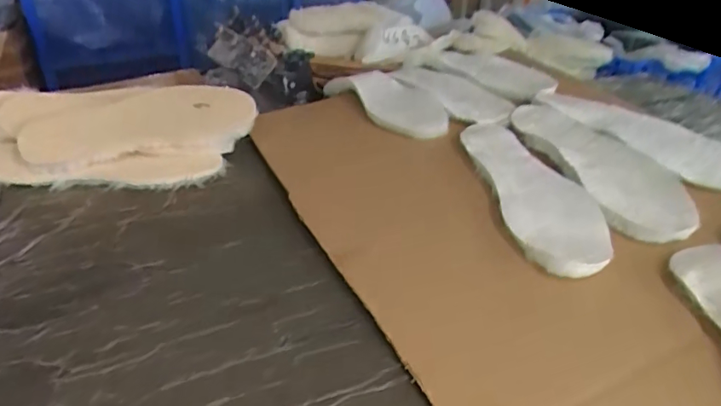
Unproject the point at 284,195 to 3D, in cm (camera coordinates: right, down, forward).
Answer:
(-9.4, -0.9, 62.1)

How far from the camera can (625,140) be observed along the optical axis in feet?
2.01

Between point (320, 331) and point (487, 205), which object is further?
point (487, 205)

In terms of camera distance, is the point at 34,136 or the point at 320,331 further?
the point at 34,136

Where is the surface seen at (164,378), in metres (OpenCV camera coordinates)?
(-0.153, 0.137, 0.397)

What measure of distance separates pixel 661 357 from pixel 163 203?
0.52m

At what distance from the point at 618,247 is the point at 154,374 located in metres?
0.43

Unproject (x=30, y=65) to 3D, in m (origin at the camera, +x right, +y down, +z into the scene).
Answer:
(-1.299, -0.541, 1.991)

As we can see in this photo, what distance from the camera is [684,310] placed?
1.396 ft

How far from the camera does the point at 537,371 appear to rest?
0.39 m

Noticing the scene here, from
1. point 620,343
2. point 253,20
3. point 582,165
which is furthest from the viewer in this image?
point 253,20

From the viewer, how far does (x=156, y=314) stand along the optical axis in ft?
1.49

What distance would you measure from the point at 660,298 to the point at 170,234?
48.1 cm

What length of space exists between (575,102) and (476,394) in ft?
1.64

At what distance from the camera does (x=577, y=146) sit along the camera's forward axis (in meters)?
0.61

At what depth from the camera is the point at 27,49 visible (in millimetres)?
1982

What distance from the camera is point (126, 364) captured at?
0.41 meters

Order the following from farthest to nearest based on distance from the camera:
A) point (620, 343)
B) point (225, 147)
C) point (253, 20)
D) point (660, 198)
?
point (253, 20) > point (225, 147) > point (660, 198) > point (620, 343)

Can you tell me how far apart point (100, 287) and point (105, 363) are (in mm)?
96

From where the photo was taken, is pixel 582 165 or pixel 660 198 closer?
pixel 660 198

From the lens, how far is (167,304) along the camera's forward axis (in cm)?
46.7

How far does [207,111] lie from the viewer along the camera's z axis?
2.251 feet

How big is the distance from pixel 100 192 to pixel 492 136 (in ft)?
1.59
